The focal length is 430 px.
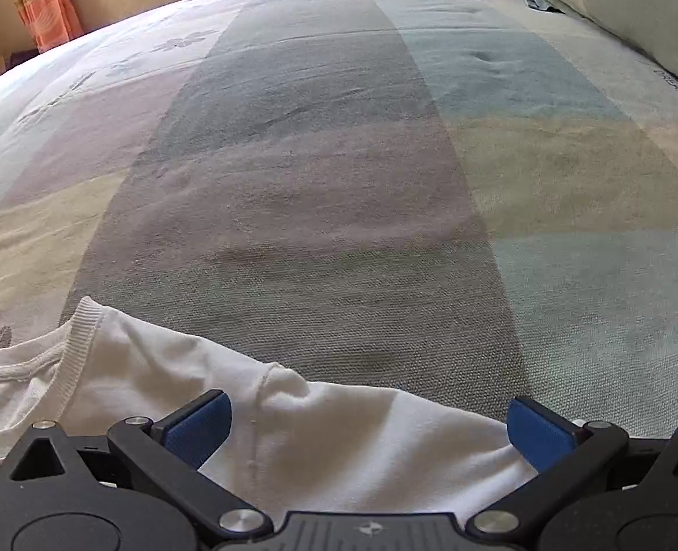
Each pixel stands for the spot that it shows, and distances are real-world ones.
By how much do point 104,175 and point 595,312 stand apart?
35.6 centimetres

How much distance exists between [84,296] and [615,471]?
0.234 metres

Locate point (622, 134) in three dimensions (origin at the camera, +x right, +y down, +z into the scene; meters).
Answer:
(0.219, -0.115, 0.273)

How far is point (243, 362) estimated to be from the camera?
17.0cm

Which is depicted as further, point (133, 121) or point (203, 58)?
point (203, 58)

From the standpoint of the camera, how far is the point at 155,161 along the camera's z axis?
309 mm

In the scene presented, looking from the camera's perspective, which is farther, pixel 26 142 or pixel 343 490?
pixel 26 142

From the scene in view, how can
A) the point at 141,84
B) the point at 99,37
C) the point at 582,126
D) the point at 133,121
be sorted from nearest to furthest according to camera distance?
the point at 582,126, the point at 133,121, the point at 141,84, the point at 99,37

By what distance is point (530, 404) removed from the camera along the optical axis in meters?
0.112

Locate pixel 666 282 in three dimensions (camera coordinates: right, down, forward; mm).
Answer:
(173, 1, 182)

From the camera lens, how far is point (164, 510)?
0.176 feet

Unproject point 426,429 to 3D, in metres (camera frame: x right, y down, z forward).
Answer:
(0.031, 0.056, 0.148)

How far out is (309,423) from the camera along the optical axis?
0.482 ft

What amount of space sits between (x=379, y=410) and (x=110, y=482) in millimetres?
103

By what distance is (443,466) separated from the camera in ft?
0.454

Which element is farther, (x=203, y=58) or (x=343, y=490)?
(x=203, y=58)

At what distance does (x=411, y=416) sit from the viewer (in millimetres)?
152

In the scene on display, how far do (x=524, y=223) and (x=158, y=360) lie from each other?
0.196 m

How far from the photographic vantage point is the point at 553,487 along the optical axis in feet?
0.191

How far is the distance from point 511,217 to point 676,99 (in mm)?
308

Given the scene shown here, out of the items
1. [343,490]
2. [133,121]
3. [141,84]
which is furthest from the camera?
[141,84]

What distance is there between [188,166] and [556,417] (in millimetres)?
280

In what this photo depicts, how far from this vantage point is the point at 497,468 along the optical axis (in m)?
0.133
